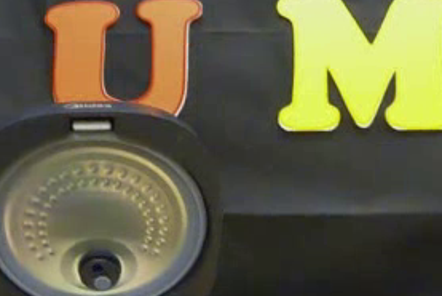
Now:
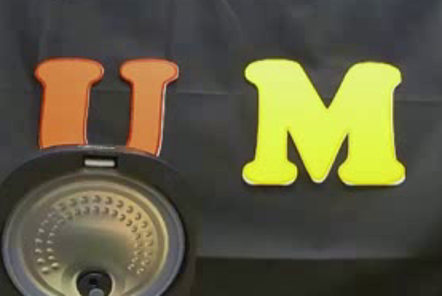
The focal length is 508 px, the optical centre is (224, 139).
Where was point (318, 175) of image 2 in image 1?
[363, 119]
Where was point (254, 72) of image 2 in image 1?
[287, 6]
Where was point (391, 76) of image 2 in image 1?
[441, 7]
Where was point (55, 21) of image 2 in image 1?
out of view
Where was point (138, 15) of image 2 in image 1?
out of view
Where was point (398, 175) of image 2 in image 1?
out of view
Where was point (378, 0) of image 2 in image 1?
out of view
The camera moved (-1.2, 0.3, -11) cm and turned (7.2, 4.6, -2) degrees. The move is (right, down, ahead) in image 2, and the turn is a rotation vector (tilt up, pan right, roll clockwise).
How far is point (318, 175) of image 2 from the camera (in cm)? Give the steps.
Match in image 1: (363, 119)
Lens distortion: too large to triangulate
Depth ~ 100.5 cm
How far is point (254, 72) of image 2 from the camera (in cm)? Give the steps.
Match in image 1: (287, 6)
Lens distortion: too large to triangulate
Depth ~ 103.0 cm
